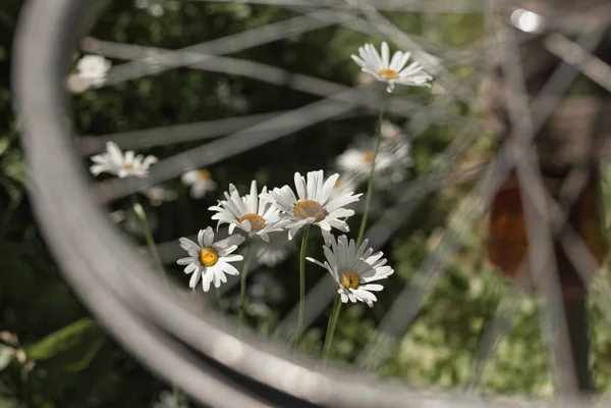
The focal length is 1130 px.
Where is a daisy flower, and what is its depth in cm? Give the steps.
Position in the image: (312, 203)
Opposite edges: (260, 196), (357, 200)
Apparent size = √((357 - 260)² + (200 - 196)²) = 97 px
Real size ≈ 4.4 cm
Distance = focal length · real size / apparent size = 1130 · 4.4 / 97 = 51.3 cm
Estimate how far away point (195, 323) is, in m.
0.52
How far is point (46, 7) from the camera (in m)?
0.65
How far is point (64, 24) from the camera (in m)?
0.64
